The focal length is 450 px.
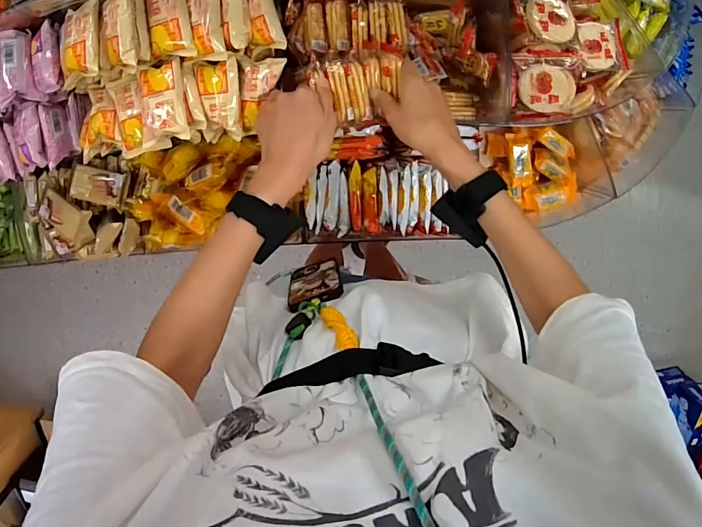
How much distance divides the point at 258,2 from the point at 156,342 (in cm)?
41.2

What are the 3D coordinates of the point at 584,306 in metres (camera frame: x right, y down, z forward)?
(0.208, 0.034, 0.362)

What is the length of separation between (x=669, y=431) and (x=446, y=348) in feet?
0.88

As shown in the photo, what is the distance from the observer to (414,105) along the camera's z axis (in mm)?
461

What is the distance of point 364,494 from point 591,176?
0.89 meters

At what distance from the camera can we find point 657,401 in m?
0.24

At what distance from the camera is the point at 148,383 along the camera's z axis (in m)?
0.33

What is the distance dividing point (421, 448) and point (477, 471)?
1.91 inches

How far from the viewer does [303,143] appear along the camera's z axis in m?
0.45

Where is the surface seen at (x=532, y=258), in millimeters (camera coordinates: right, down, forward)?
(181, -7, 426)

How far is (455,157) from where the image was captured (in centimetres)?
43.7

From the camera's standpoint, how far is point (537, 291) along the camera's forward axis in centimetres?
43.3

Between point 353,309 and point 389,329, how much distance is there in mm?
57

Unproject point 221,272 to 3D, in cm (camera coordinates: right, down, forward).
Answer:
(-12.1, 0.8, 41.4)

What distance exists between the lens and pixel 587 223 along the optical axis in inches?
61.36

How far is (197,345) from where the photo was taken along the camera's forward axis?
0.42 metres

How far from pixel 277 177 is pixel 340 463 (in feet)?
0.90

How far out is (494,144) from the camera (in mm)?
892
